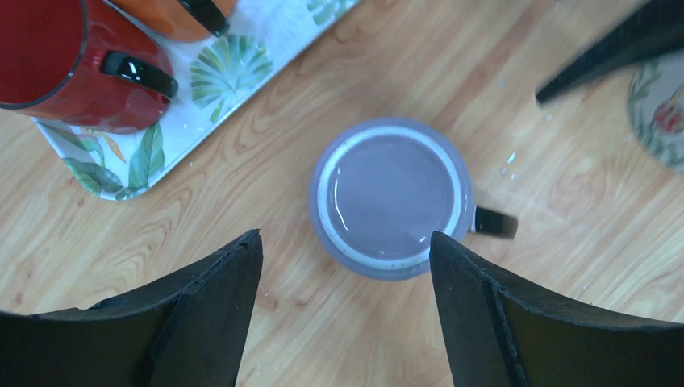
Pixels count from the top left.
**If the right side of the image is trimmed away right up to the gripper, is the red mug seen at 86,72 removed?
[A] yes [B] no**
B

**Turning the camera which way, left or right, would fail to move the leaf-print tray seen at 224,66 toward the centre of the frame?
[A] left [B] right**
B

